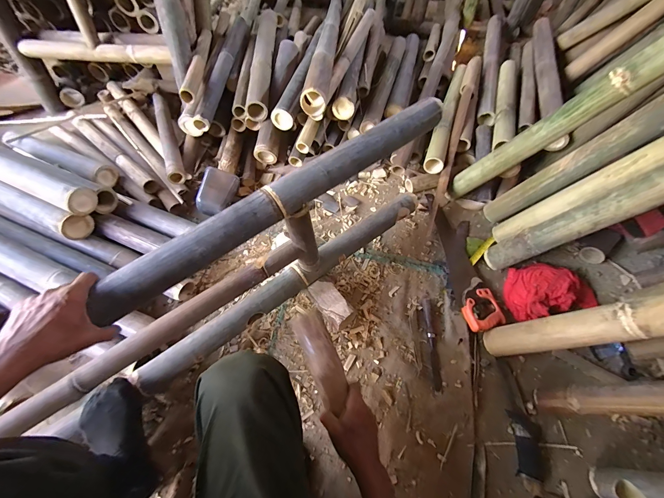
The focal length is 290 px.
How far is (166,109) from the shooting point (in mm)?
1171

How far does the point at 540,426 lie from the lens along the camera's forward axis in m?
0.658

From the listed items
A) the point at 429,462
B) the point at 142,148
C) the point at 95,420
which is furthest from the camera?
the point at 142,148

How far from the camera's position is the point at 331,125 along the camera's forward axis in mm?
1173

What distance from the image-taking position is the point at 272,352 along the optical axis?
0.748m

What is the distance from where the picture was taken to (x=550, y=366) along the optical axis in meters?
0.760

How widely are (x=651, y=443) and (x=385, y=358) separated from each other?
2.023ft

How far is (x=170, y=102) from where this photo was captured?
124.4cm

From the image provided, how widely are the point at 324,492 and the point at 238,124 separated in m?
1.115

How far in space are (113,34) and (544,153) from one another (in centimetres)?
165.0

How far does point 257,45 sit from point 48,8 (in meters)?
0.765

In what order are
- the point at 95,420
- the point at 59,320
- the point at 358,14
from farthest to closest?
the point at 358,14, the point at 95,420, the point at 59,320

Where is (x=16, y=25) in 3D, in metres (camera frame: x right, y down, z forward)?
(-1.174, -0.832, 1.070)

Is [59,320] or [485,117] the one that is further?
[485,117]

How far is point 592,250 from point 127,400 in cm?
127.5

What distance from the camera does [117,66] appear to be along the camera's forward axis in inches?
50.24

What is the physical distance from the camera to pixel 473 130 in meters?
1.061

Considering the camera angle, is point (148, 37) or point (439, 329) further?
point (148, 37)

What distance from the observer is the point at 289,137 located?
1039 mm

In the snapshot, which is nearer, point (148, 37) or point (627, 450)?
point (627, 450)

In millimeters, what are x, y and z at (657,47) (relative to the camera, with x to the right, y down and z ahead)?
(665, -411, 587)

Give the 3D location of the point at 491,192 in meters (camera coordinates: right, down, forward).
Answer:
(0.539, -0.190, 0.970)

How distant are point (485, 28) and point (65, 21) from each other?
6.373ft
